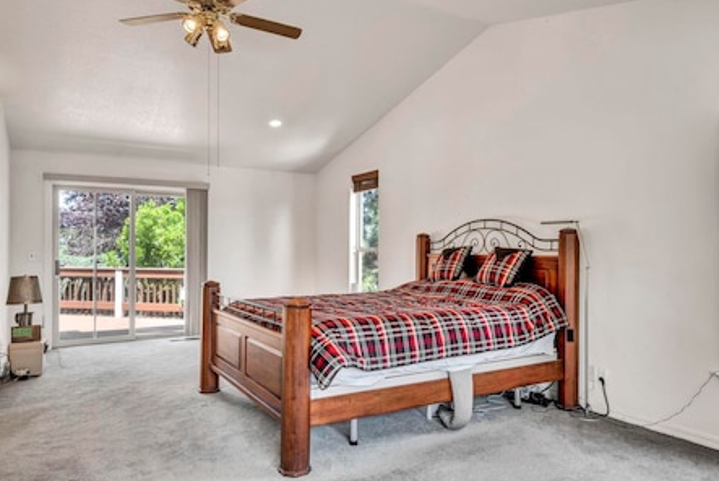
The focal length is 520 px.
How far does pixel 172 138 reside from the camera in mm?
6026

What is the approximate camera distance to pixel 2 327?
5.26 meters

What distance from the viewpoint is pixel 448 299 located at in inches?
160

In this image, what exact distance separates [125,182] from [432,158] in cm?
380

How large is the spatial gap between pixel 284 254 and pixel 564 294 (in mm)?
4514

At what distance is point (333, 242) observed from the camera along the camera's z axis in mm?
7254

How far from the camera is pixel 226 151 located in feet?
21.7

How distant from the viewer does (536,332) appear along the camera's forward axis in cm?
366

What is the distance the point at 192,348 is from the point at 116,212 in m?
2.05

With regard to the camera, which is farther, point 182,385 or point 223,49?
point 182,385

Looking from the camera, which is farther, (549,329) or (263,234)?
(263,234)

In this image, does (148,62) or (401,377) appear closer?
(401,377)

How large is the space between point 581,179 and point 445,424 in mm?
2104

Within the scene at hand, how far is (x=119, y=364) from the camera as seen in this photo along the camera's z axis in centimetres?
526

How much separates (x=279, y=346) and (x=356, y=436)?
2.43ft

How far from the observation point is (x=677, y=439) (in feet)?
10.7

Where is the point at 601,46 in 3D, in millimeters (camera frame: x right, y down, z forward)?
(1781, -1426, 3821)

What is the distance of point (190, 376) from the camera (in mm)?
4807

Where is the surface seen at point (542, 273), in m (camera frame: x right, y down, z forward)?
(1.47, 0.27, 4.14)

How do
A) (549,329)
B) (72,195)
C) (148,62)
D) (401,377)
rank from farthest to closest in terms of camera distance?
(72,195), (148,62), (549,329), (401,377)

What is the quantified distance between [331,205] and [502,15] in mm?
3695

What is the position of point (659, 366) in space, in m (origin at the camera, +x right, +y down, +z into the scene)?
(2.01, 0.84, 3.43)

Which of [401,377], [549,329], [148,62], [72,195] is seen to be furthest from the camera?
[72,195]
